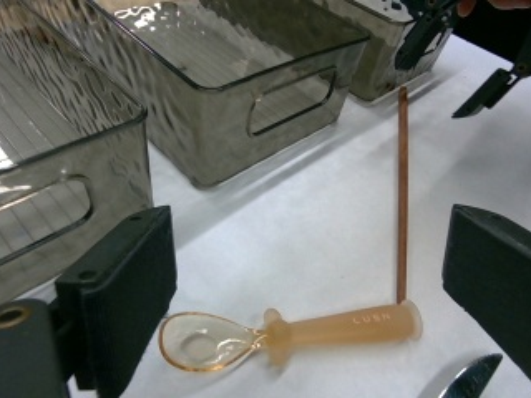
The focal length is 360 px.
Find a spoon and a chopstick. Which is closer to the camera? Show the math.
Spoon: at (204, 342), depth ≈ 17.3 cm
Chopstick: at (402, 189), depth ≈ 26.9 cm
Compare the depths: 17.3 < 26.9
Closer: spoon
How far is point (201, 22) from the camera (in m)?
0.388
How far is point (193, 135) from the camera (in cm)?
20.5
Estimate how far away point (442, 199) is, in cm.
27.3
